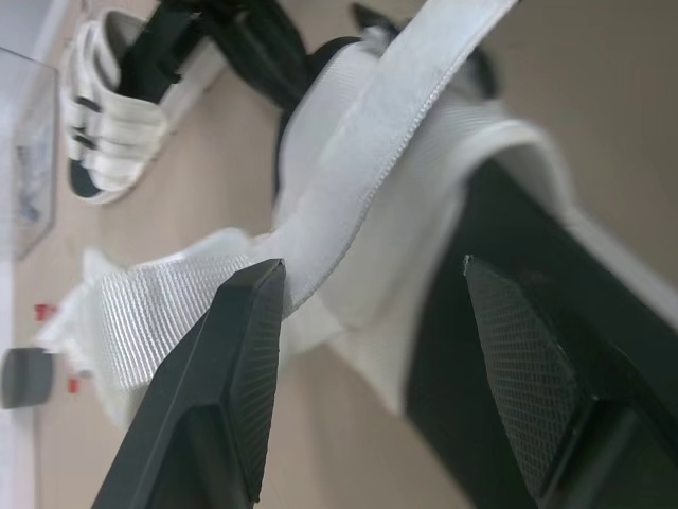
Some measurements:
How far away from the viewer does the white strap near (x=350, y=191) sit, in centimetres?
10 cm

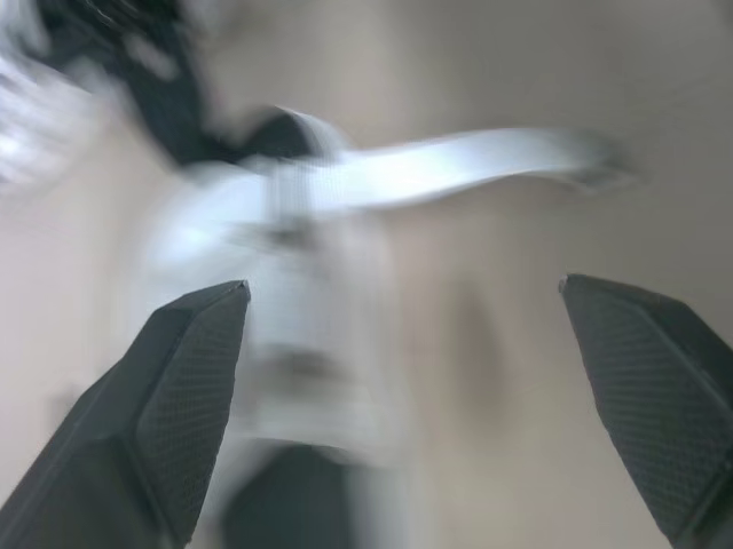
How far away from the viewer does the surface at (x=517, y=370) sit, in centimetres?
15 cm

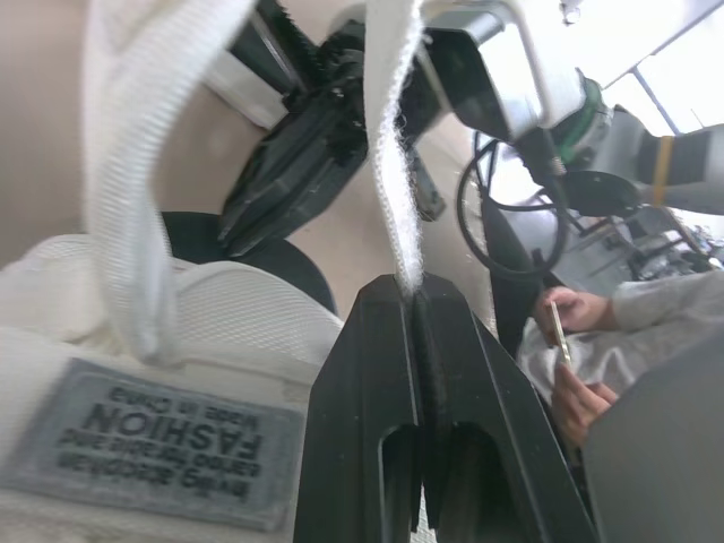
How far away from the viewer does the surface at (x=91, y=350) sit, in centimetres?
8 cm

